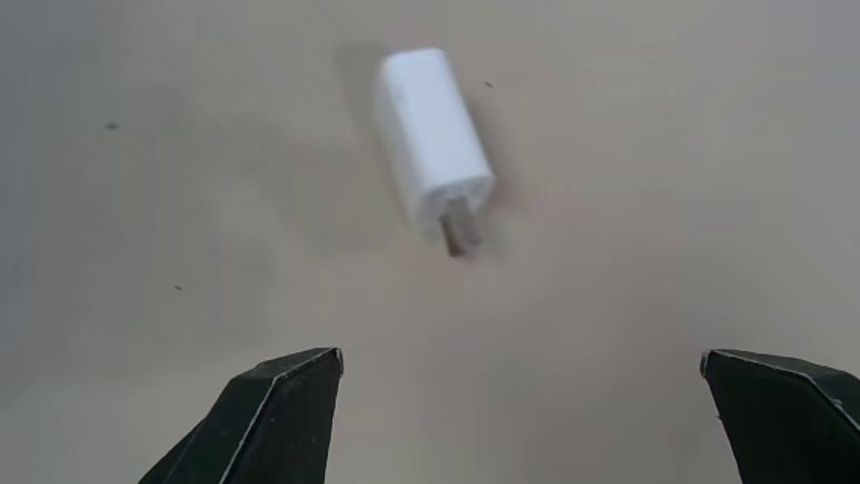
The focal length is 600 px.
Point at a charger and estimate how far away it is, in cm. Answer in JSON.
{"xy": [434, 141], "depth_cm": 17.2}
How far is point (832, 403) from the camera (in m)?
0.070
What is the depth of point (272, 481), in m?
0.070
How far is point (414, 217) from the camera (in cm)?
18.5
